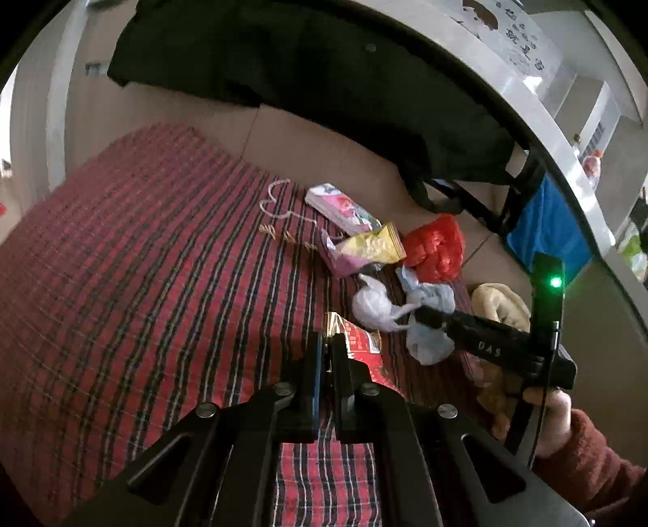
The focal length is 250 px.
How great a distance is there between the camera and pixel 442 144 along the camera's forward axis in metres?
0.272

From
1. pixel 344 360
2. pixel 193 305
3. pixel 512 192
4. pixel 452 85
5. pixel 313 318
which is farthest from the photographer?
pixel 512 192

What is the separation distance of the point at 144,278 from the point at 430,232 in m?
0.317

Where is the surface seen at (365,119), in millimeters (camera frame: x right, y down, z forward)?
(51, -192, 266)

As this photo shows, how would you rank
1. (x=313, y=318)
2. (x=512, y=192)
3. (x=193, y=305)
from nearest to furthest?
1. (x=193, y=305)
2. (x=313, y=318)
3. (x=512, y=192)

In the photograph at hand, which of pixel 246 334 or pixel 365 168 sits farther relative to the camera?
pixel 365 168

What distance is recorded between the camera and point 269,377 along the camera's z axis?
0.476ft

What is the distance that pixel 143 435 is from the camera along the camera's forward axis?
0.085 m

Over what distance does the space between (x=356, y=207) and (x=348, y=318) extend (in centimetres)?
16.2

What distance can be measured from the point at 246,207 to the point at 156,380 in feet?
0.666

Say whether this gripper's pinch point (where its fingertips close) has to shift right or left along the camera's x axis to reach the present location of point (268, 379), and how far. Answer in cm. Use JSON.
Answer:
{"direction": "left", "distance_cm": 3.5}

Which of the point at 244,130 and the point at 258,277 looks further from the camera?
the point at 244,130

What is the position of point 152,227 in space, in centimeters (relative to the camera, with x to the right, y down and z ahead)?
(-15.3, -4.1, 18.0)

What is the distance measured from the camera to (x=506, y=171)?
0.938ft

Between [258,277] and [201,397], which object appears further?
[258,277]

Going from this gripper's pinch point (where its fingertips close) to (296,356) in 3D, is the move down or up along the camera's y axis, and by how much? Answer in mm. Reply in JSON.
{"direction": "down", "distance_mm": 23}

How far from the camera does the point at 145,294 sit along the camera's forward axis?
14.0 centimetres

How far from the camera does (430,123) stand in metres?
0.253

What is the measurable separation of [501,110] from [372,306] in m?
0.346

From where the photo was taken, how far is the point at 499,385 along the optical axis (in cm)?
17.7

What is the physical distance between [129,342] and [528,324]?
0.659m

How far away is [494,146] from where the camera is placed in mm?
268

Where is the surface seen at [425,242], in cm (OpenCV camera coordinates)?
(12.7, -3.9, 29.3)

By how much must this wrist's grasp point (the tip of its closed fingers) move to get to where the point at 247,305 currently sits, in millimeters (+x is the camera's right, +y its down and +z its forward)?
(-57, -11, 46)

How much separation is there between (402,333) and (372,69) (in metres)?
0.306

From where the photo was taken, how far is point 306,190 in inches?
13.59

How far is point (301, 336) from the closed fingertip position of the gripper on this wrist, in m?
0.054
